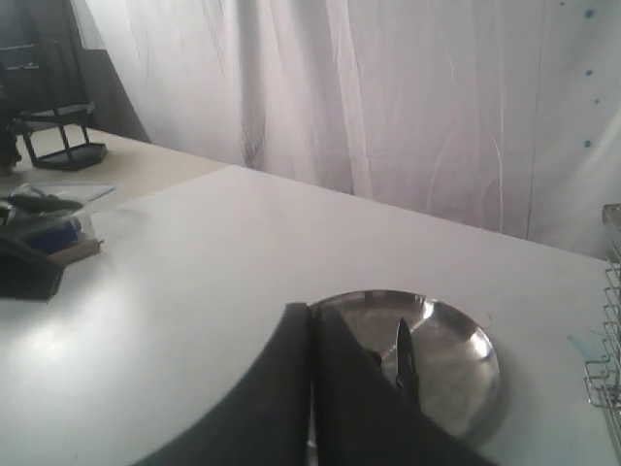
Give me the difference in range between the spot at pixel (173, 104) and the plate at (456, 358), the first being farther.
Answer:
95.1cm
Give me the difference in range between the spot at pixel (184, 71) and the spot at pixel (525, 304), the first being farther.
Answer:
75.2cm
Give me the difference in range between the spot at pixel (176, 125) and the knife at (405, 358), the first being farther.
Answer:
99.5cm
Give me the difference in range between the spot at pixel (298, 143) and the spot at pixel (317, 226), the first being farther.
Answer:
31.4cm
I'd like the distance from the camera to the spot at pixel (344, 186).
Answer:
112.3cm
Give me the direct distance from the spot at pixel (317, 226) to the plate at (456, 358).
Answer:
39.7cm
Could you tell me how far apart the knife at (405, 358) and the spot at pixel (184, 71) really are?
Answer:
111.0cm
